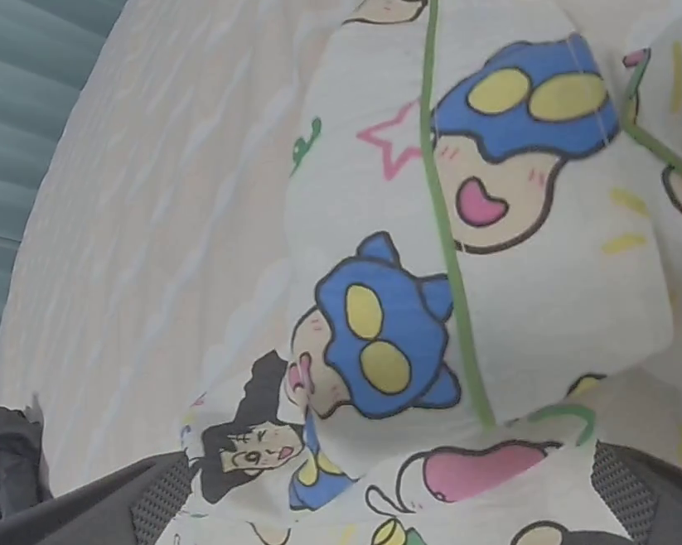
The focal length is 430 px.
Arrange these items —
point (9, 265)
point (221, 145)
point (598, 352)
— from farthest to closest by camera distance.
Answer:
1. point (9, 265)
2. point (221, 145)
3. point (598, 352)

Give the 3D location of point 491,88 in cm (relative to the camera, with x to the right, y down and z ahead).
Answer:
(3.0, -3.7, 7.9)

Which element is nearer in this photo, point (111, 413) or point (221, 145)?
point (221, 145)

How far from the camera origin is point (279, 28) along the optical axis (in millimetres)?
232

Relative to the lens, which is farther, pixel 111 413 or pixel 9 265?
pixel 9 265

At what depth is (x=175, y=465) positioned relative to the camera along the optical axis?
3.47 inches

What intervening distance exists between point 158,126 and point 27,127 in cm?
119.2

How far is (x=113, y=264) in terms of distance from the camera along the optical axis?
1.251 feet

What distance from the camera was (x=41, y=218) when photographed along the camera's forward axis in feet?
2.859

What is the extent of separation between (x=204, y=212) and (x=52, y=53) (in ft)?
4.255

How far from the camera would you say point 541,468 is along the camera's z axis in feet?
0.302

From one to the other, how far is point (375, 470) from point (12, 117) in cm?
154.2

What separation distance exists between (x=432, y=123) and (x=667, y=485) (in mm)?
84

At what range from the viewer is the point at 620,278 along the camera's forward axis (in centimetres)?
6.4

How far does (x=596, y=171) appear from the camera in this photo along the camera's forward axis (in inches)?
2.62

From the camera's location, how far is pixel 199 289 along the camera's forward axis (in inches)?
9.63

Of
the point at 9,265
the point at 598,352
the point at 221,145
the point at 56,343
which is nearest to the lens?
the point at 598,352

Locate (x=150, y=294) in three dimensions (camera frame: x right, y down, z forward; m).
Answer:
(-0.138, 0.017, 0.299)

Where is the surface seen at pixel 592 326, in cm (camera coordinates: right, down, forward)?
(4.4, 1.0, 6.8)

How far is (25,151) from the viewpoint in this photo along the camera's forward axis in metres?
1.199

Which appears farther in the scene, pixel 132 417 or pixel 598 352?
pixel 132 417

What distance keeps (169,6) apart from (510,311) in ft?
1.950

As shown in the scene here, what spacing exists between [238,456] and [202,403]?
0.043 metres
